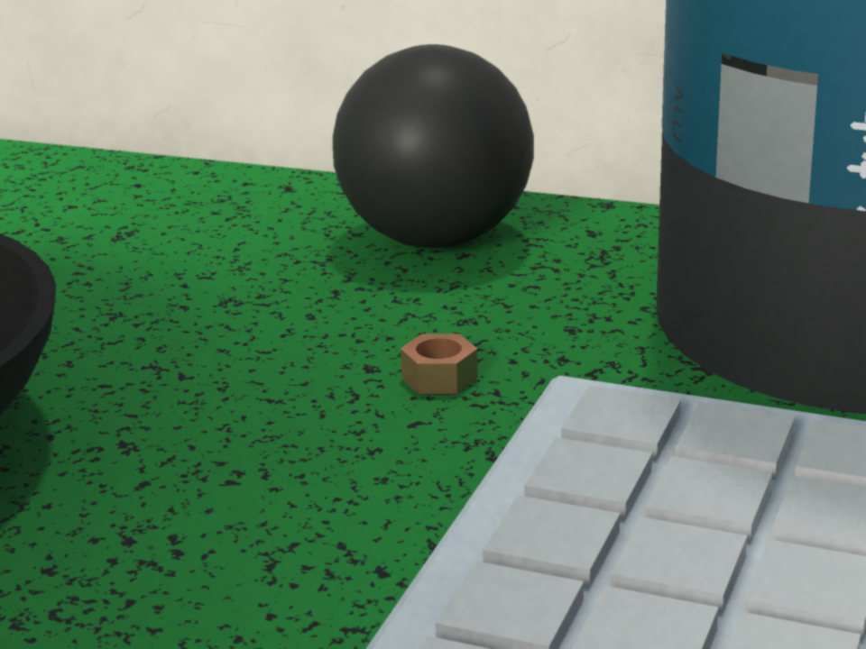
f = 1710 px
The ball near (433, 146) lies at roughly 36 centimetres from the camera.
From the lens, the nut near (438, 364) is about 32 centimetres away.
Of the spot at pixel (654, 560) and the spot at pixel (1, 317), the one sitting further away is the spot at pixel (1, 317).
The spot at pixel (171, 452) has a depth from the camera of 31 centimetres.
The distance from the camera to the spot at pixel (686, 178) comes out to 32 centimetres.
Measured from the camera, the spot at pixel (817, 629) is 23 centimetres away.
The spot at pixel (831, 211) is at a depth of 30 centimetres.
